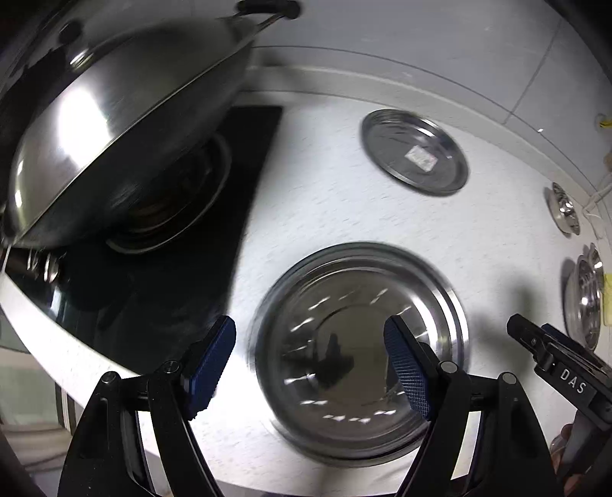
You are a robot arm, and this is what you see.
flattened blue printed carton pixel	not in view
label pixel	415,151
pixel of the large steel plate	358,352
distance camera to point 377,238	11 inches
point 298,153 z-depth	13 inches
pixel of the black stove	161,291
